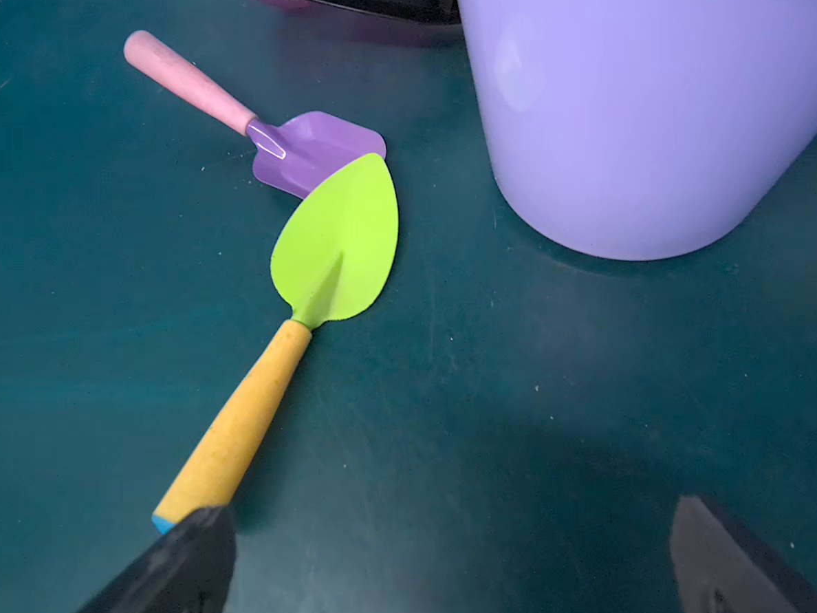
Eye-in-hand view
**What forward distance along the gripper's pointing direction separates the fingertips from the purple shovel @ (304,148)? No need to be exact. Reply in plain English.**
28 centimetres along the approach axis.

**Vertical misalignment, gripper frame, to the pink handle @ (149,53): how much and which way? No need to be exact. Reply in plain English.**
Around 8 centimetres up, I think.

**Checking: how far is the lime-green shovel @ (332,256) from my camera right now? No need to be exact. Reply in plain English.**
The camera is 28 centimetres from the lime-green shovel @ (332,256).

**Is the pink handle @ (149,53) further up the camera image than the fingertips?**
Yes.

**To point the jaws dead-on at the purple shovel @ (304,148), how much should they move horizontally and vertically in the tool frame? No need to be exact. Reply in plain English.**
The offset is 10 centimetres to the left and 2 centimetres up.

